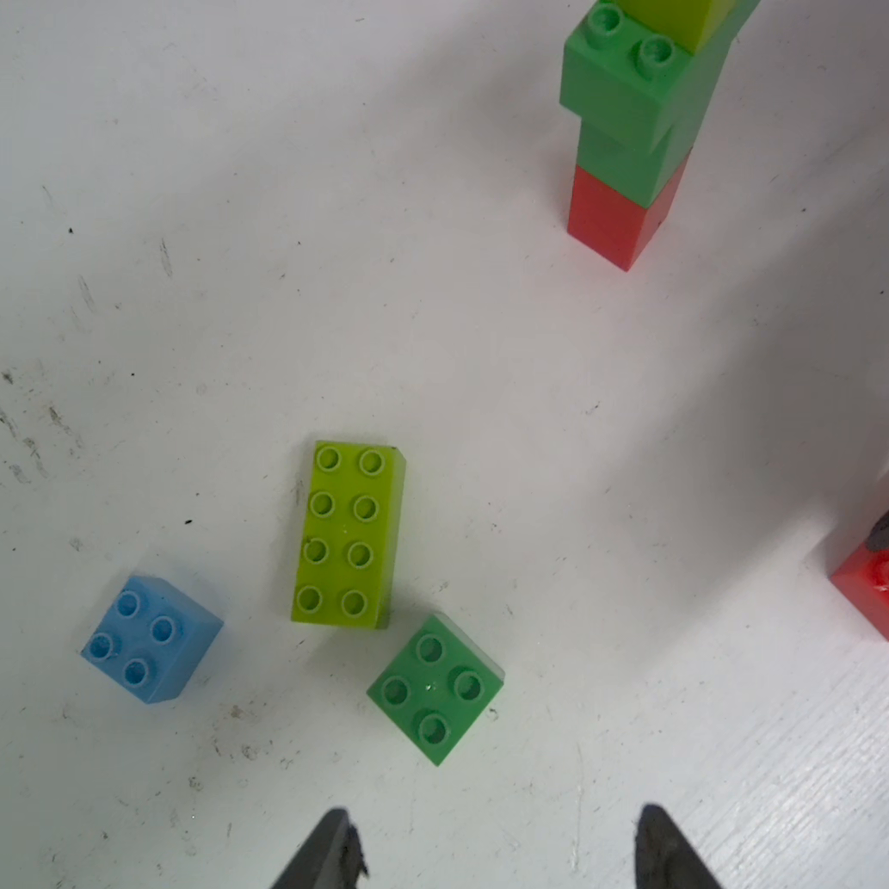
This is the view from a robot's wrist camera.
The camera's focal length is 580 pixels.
Prompt: If the green square at column 436, row 688 and the blue square at column 151, row 638 got mixed up and traded places, where would the green square at column 436, row 688 sit relative to the blue square at column 151, row 638 afterward, left or right?
Response: left

Prompt: If the wrist camera were rolled a half turn about its viewing axis before the shot, which side of the green square at column 436, row 688 would the blue square at column 151, row 638 appear on, left or right?
Response: right

